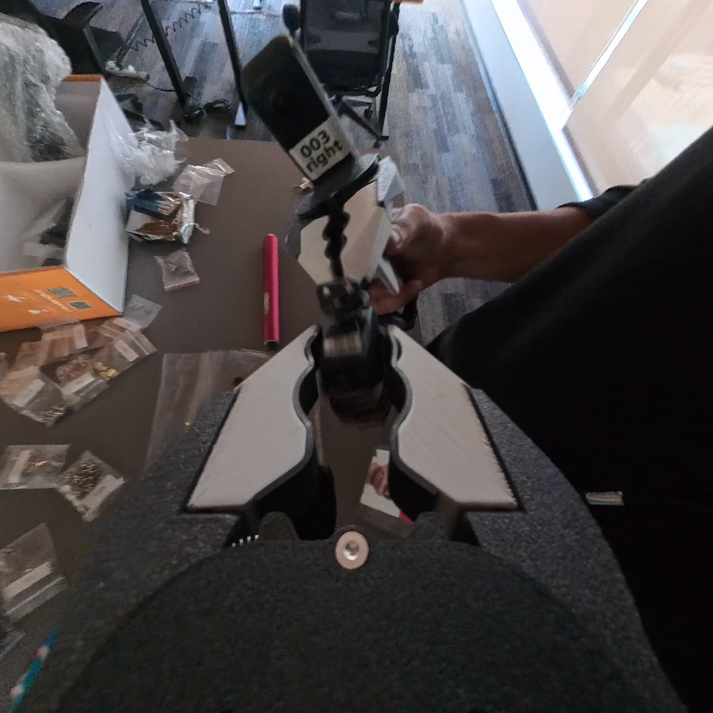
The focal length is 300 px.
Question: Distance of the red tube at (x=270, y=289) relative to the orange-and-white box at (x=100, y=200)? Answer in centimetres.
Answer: 22.0 cm

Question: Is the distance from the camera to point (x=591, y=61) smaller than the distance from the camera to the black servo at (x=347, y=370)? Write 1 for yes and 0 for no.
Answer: 0

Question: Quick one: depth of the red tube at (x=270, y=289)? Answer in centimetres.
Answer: 37.1 cm

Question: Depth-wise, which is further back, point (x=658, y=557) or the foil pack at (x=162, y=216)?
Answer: the foil pack at (x=162, y=216)

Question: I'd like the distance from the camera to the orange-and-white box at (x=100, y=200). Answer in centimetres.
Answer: 35.1 cm

